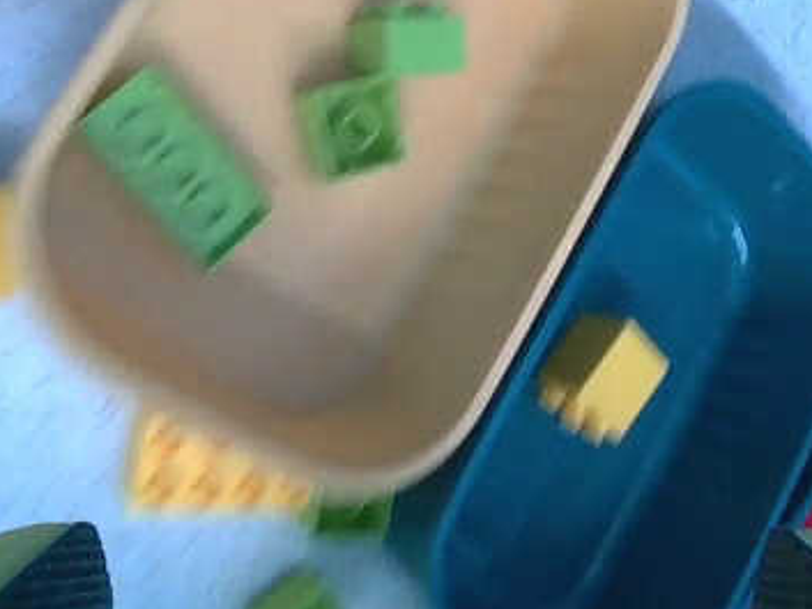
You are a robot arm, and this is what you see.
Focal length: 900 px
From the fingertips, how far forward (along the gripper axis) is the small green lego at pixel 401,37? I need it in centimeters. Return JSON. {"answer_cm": 23.7}
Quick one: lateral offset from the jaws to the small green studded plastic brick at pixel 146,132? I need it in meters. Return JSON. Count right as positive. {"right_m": -0.092}
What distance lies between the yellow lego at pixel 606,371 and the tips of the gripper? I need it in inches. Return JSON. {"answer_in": 11.2}
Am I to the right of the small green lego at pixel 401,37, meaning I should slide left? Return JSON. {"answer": true}
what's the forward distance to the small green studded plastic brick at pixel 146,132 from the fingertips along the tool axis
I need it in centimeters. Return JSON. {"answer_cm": 20.2}
